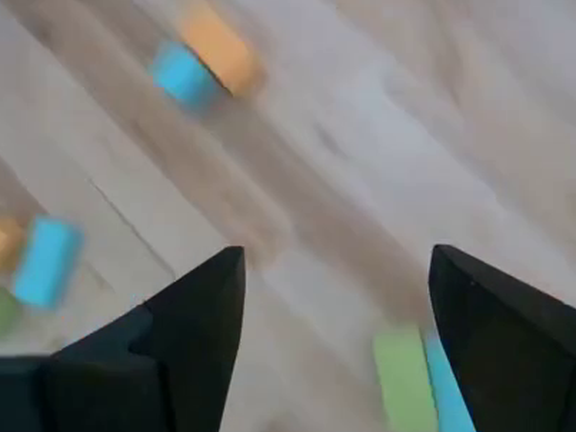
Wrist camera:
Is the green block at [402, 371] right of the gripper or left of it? right
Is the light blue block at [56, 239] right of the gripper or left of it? left
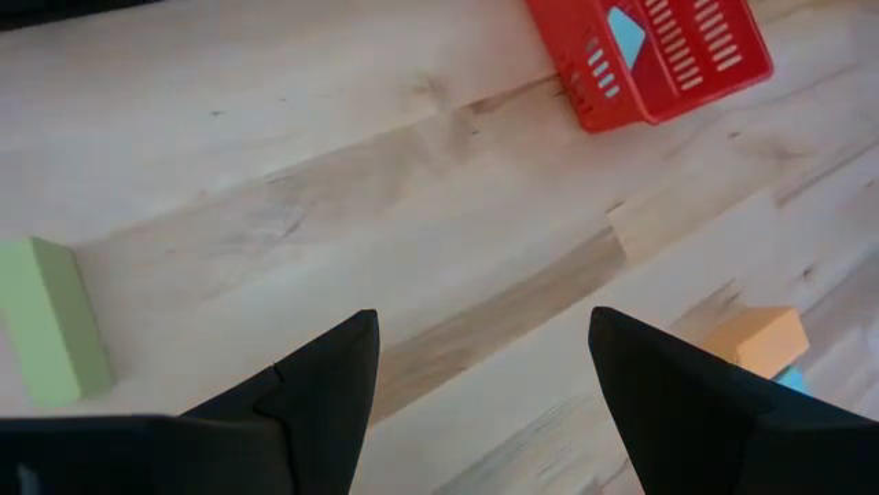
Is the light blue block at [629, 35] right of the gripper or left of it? right
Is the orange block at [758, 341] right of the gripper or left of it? right
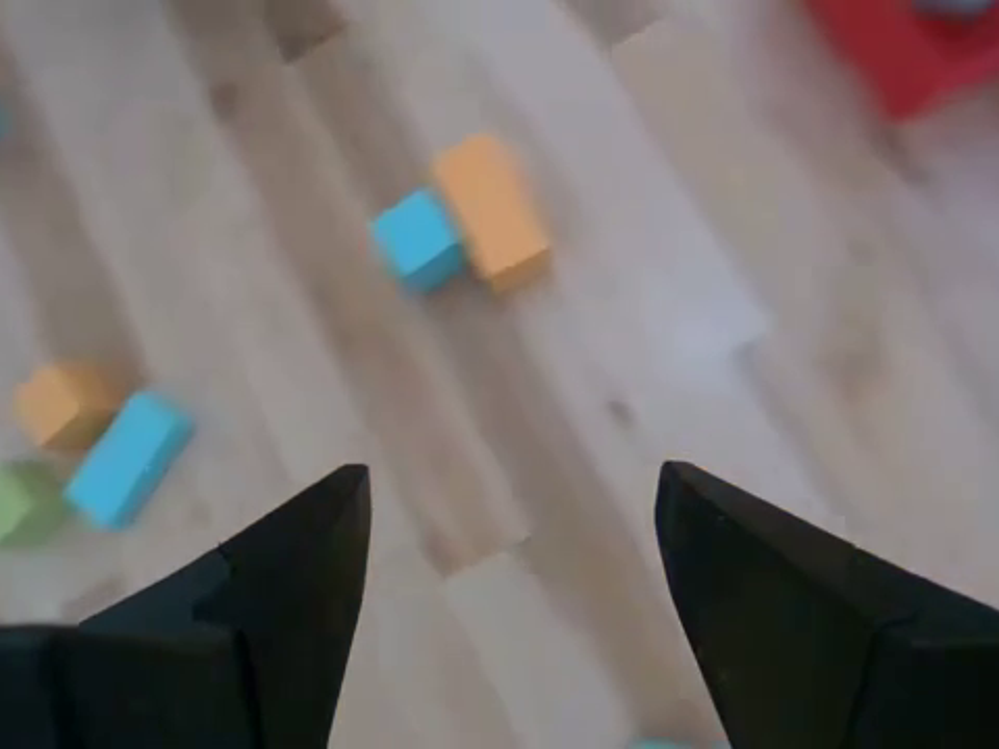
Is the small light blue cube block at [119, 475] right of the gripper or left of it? left
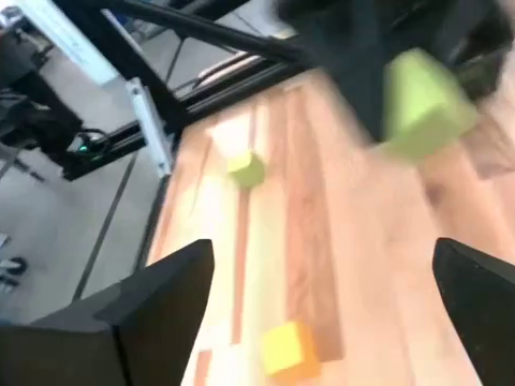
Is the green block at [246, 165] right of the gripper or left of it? left
